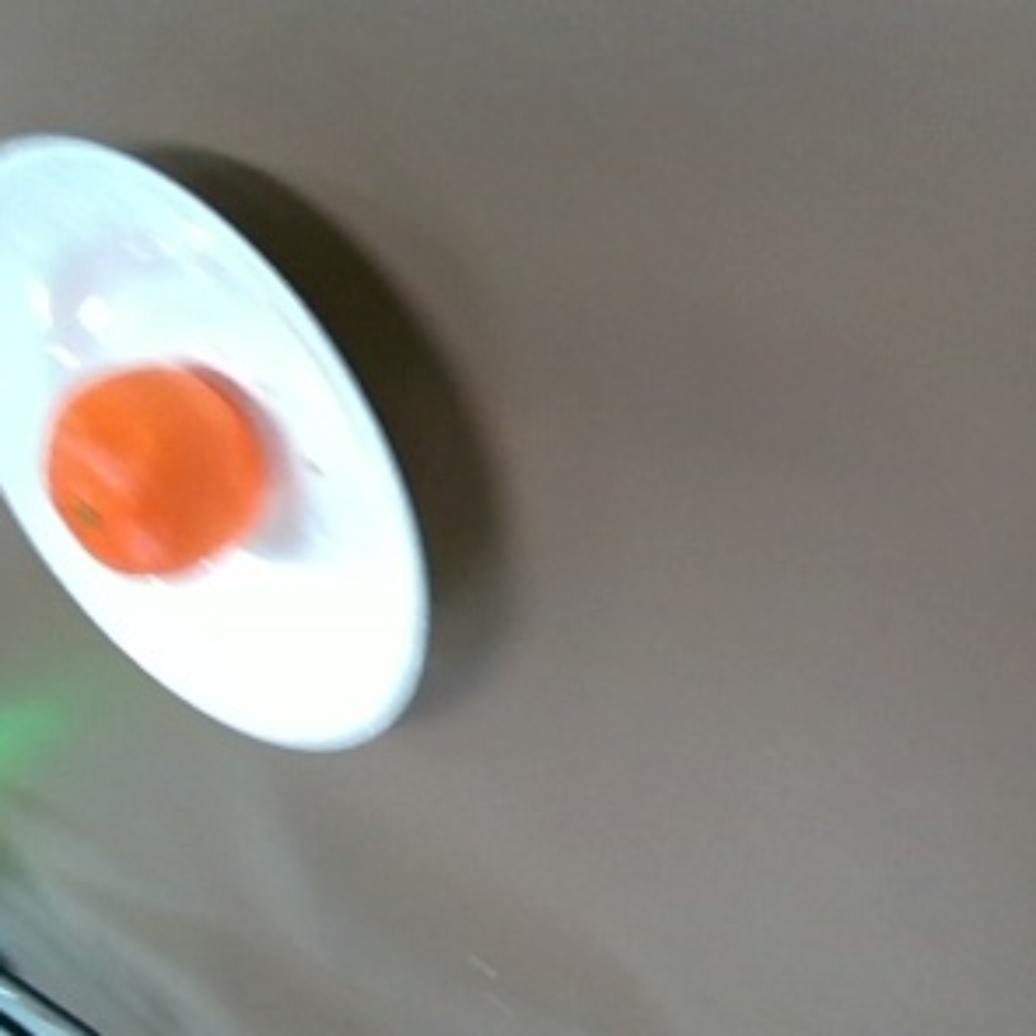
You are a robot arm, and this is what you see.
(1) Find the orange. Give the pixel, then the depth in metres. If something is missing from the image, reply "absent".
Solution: (x=155, y=467), 0.429 m
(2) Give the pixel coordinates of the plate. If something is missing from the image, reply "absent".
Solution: (x=309, y=631)
